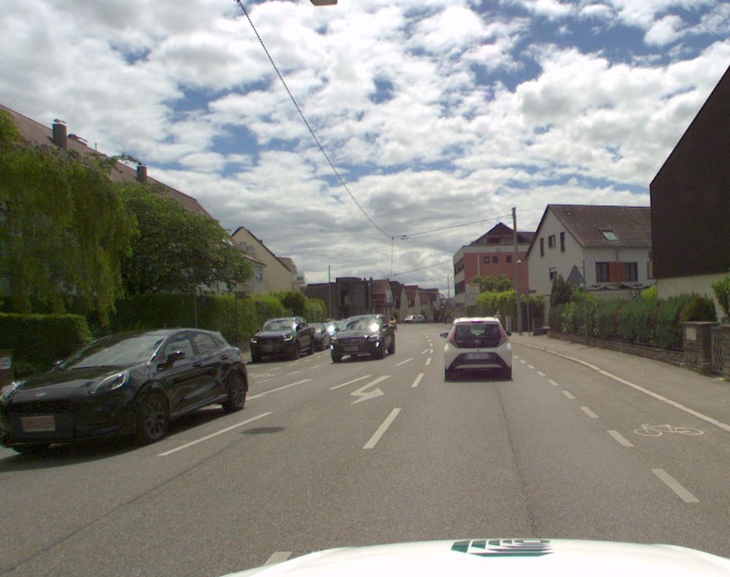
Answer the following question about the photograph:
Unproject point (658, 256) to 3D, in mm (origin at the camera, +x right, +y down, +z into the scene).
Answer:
(13106, -1440, 24789)

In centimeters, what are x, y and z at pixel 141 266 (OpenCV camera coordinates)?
(-804, -75, 2519)

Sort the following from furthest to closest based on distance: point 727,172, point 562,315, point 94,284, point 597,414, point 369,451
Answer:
1. point 562,315
2. point 727,172
3. point 94,284
4. point 597,414
5. point 369,451

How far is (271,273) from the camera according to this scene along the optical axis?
78.4m

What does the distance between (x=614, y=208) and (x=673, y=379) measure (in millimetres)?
44412

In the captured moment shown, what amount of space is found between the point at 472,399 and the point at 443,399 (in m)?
0.53

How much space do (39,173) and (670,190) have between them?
22.0 metres

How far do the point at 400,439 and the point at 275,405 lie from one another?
4417 millimetres

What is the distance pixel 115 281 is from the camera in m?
17.1

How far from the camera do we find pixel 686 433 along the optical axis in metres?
6.80

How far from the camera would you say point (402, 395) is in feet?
37.9

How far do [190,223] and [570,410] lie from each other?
20051 millimetres

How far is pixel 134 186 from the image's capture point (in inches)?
1160

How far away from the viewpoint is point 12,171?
50.6 ft

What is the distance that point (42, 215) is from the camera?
1880cm

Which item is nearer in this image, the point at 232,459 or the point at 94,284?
the point at 232,459

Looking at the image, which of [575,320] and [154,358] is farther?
[575,320]

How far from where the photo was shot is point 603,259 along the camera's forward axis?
4613cm

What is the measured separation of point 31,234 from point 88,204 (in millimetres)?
4825

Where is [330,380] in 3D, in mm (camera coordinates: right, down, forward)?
(-719, 2296, 15598)

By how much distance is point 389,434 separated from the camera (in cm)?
775

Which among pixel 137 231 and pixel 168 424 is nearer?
pixel 168 424

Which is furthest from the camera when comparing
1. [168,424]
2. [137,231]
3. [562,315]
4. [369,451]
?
[562,315]
